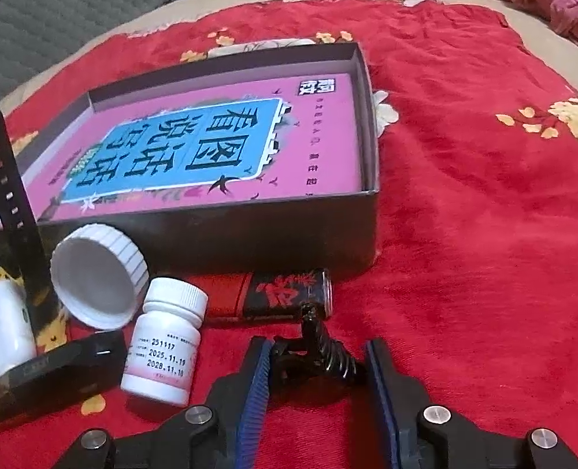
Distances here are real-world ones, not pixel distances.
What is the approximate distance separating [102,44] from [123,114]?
51.2 centimetres

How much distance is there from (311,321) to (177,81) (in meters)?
0.316

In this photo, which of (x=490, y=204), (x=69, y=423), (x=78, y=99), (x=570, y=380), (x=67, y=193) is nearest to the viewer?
(x=570, y=380)

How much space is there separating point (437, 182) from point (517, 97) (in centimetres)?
17.8

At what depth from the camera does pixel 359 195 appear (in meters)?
0.132

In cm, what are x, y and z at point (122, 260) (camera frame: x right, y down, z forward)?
(-7.3, 1.1, 14.4)

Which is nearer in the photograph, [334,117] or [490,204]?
[490,204]

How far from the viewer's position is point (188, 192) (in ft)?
0.677

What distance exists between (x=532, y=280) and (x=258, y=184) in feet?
0.487

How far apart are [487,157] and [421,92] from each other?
104 mm

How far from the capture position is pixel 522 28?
0.479 meters

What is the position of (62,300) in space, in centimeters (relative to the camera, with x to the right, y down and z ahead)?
(-11.5, 3.1, 15.2)

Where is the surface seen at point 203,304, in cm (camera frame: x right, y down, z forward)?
(-3.4, 2.7, 13.8)

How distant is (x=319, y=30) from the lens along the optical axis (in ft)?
1.451

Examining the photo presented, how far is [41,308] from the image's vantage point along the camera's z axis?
164 millimetres

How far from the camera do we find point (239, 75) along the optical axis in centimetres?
32.0

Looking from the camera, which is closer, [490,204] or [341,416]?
[341,416]

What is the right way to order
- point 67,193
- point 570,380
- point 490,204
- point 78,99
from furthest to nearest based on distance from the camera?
point 78,99 → point 67,193 → point 490,204 → point 570,380

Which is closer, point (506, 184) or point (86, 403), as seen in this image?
point (86, 403)

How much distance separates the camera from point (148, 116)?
306 millimetres

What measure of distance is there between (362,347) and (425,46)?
372 millimetres

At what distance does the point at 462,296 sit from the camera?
132 millimetres

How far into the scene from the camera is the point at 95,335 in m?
0.136
